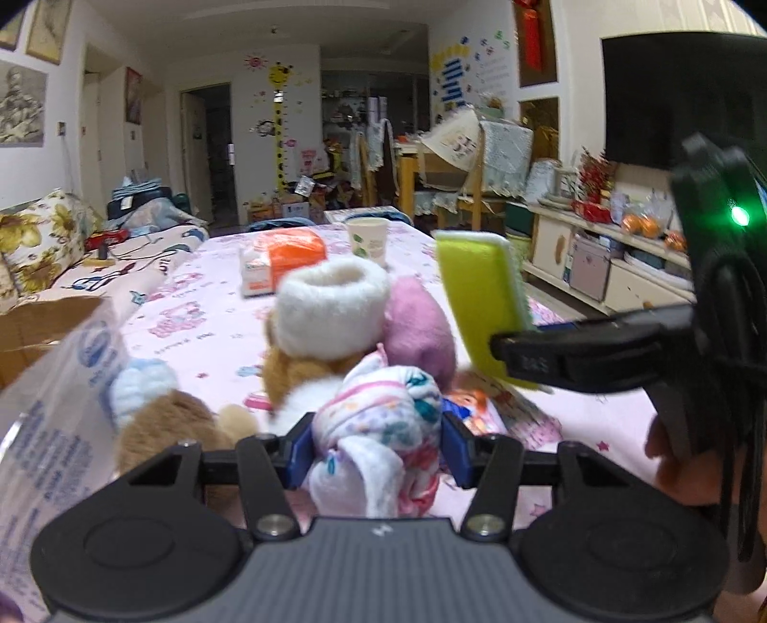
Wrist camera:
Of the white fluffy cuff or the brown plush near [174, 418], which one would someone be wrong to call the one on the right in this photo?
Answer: the brown plush
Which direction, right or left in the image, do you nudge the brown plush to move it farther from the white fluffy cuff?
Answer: left
